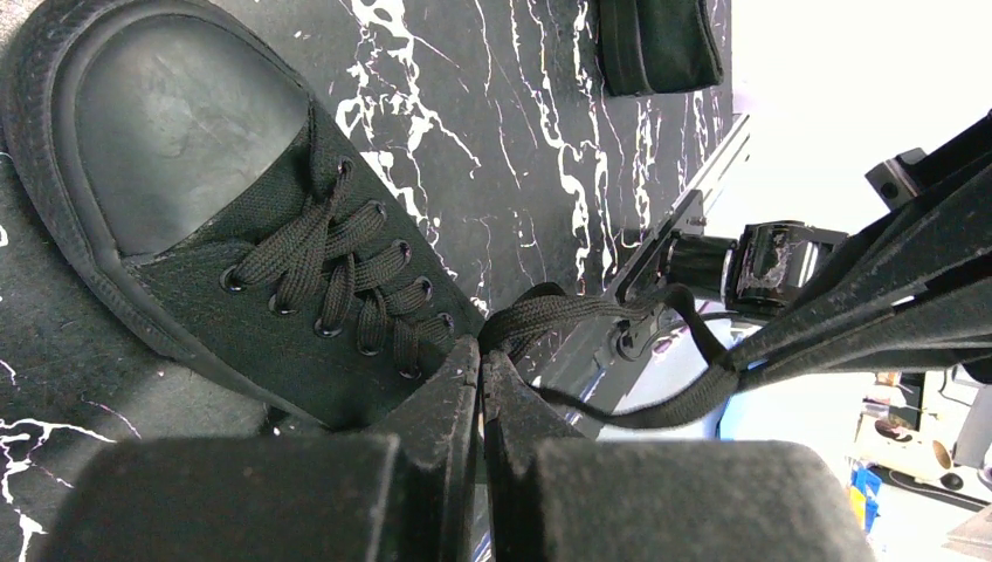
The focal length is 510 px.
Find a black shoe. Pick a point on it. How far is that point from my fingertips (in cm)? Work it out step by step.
Where the fingertips would meet: at (478, 346), depth ≈ 14.9 cm
Black shoe: at (232, 228), depth ≈ 13.9 cm
Ahead = object depth - fingertip depth = 13.9 - 14.9 = -1.0 cm
Right of the fingertips ≈ -6.8 cm
Down from the fingertips ≈ -3.4 cm
Total distance = sqrt(ahead^2 + right^2 + down^2) = sqrt((-1.0)^2 + (-6.8)^2 + (-3.4)^2) = 7.7 cm
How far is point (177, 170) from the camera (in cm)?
12.6
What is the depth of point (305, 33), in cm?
18.8
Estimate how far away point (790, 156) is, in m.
0.699
